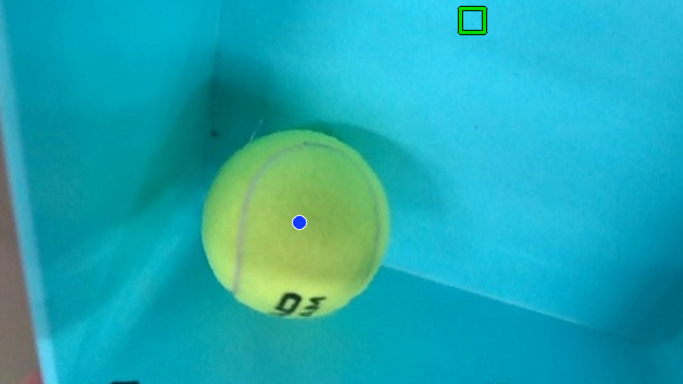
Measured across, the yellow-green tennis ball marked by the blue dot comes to 6.5cm.
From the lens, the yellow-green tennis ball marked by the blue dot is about 18.8cm away.
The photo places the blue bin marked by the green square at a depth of 18.8cm.
